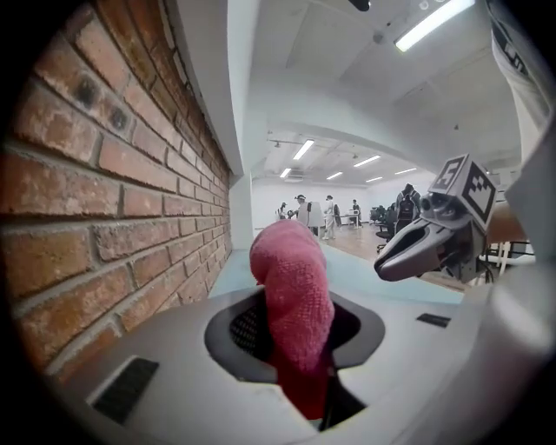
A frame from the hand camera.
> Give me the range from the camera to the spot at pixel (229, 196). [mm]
1077 mm
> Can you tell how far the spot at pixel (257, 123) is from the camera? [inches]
44 in
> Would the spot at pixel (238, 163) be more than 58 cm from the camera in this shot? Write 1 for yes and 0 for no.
1
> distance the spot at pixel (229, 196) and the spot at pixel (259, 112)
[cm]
96 cm
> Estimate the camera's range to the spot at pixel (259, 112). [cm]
114 cm
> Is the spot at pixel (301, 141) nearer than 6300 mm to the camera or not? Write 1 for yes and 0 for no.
1
